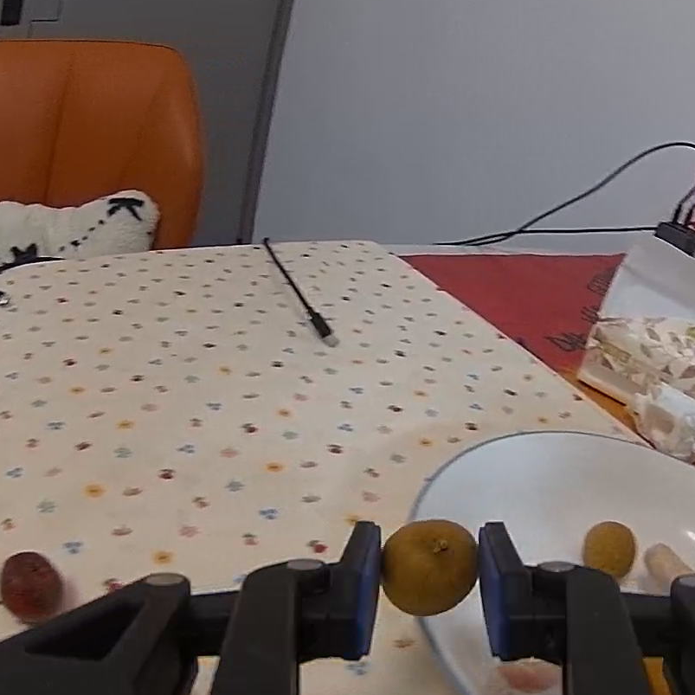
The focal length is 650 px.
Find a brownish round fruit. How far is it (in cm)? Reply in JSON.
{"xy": [430, 567], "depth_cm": 13.8}
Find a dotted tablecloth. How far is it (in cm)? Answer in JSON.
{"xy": [52, 396], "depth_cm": 30.1}
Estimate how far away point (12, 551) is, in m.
0.211
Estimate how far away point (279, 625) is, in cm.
8.3
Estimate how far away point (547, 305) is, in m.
0.598
